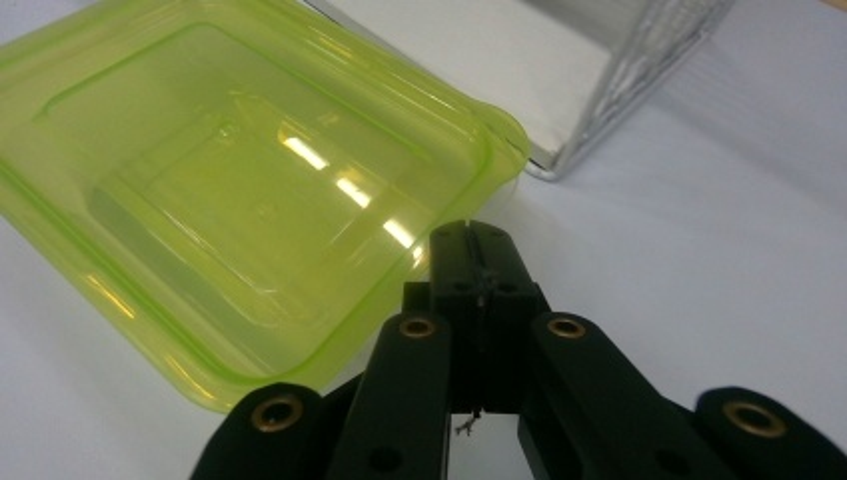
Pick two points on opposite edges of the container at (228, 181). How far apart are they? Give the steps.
True span ≈ 14.6 cm
Edges: (88, 299), (337, 25)
Span in pixels = √((337 − 88)² + (299 − 25)²) = 370 px
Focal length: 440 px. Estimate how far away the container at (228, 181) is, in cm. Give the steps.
Distance = focal length × true span / span in pixels = 440 × 14.6 / 370 = 17.4 cm
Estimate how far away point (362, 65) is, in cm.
19.1
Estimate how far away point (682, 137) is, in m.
0.202
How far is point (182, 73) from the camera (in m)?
0.202
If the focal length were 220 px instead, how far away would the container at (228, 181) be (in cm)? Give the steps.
Distance = focal length × true span / span in pixels = 220 × 14.6 / 370 = 8.7 cm
